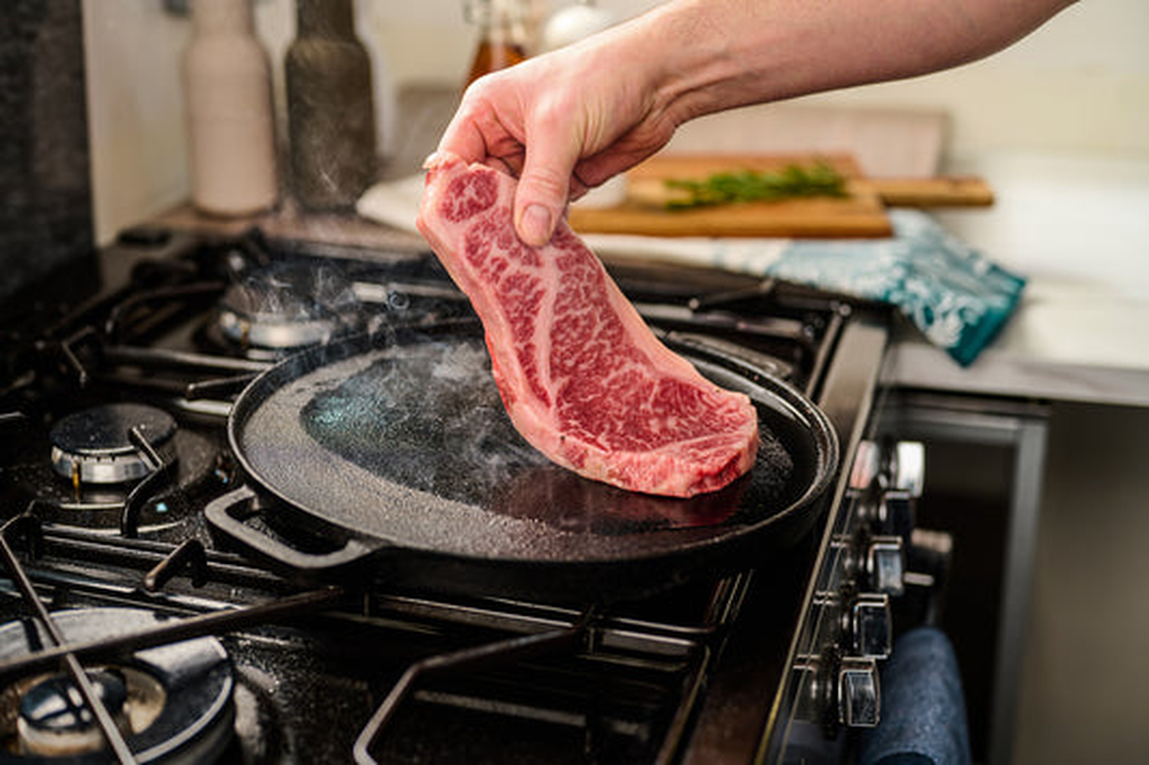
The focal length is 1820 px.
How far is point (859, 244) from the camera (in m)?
1.31
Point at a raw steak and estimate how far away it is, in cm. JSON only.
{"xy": [578, 352], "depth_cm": 102.0}
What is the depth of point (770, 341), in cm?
118.6
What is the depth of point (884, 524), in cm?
108.4
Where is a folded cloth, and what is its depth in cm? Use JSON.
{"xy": [828, 266], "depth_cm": 126.1}
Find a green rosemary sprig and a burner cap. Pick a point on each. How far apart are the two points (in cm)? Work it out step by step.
Green rosemary sprig: pixel (757, 186), depth ≈ 138.0 cm
Burner cap: pixel (287, 307), depth ≈ 117.4 cm
Difference in the image plane ≈ 33.9 cm
Depth difference = 138.0 − 117.4 = 20.6 cm
Total distance = √(difference in the image plane² + depth difference²) = √(33.9² + 20.6²) = 39.7 cm
